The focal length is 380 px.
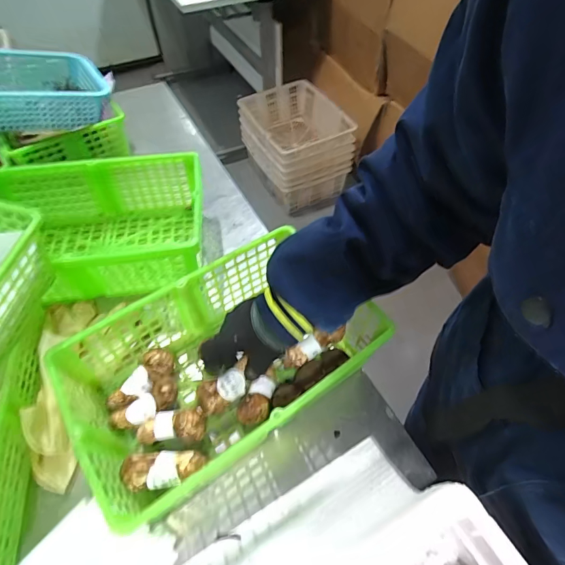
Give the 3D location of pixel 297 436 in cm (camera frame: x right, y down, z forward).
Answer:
(1.8, 18.8, 47.0)

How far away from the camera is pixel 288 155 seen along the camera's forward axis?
4.801 feet

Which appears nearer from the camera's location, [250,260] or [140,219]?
[250,260]

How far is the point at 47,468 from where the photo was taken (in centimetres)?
42.9

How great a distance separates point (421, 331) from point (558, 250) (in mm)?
1217

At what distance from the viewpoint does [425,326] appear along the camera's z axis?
131.4 centimetres

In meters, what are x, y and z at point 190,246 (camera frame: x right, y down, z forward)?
(-0.120, -0.048, 0.501)

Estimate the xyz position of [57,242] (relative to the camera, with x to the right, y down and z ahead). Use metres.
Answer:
(-0.371, -0.066, 0.632)

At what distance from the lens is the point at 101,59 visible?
2.147 m

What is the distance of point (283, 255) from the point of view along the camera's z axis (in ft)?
1.318

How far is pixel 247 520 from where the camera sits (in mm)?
415

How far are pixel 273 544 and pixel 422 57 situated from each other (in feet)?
4.860

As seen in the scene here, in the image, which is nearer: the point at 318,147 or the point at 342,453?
the point at 342,453

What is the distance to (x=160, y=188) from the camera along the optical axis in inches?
25.82

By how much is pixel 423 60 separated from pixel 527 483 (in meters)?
1.424

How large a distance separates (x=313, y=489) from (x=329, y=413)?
0.291ft

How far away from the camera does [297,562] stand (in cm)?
38.5

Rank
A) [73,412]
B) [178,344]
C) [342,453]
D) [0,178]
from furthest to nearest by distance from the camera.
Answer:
[0,178] → [178,344] → [342,453] → [73,412]

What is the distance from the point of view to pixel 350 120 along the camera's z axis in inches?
60.03

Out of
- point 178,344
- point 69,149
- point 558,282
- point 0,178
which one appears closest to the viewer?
point 558,282

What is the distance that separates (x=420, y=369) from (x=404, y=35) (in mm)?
1104

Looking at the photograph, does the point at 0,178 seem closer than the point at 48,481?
No

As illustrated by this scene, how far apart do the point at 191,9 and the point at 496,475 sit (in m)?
1.475
